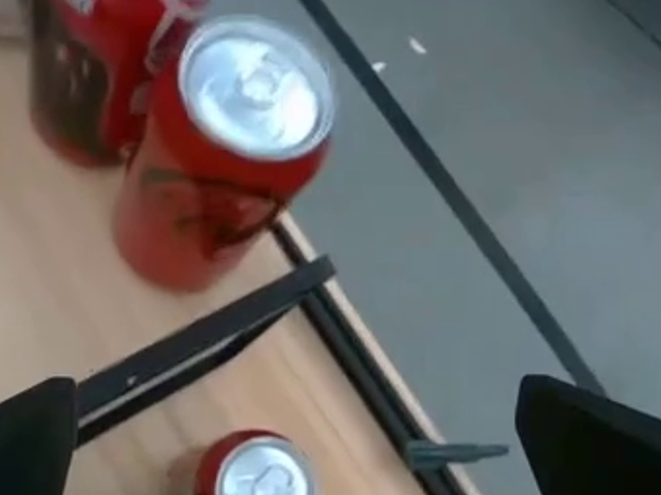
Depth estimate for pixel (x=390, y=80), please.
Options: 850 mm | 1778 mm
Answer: 1778 mm
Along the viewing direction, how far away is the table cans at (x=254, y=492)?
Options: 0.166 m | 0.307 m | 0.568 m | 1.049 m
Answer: 0.307 m
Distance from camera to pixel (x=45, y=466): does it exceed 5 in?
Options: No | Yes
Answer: No
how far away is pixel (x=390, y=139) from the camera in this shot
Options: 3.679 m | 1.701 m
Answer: 1.701 m
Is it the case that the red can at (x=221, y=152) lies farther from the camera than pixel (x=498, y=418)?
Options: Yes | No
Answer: No
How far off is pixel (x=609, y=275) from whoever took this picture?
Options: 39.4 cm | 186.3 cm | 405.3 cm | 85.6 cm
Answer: 186.3 cm
